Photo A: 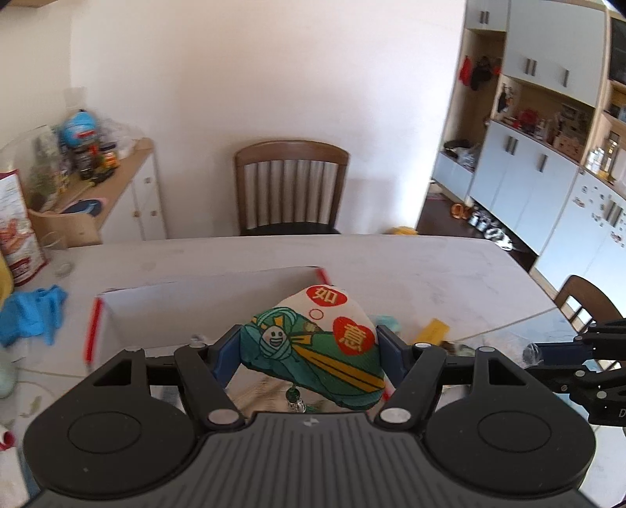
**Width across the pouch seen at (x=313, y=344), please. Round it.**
6 centimeters

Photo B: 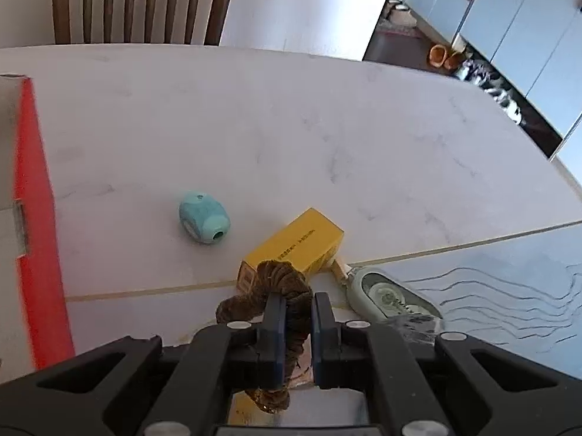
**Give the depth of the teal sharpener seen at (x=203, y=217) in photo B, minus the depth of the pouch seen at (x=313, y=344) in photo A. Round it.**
16 centimeters

